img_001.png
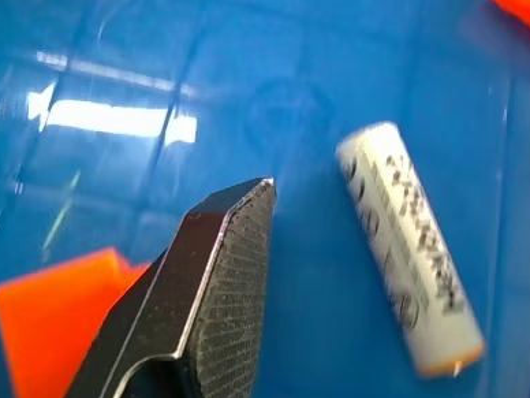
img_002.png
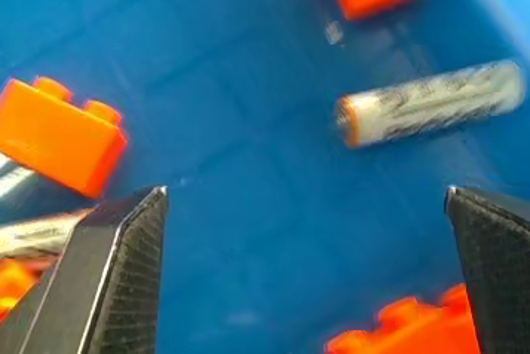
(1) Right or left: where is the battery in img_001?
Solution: right
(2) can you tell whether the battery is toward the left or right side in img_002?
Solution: right
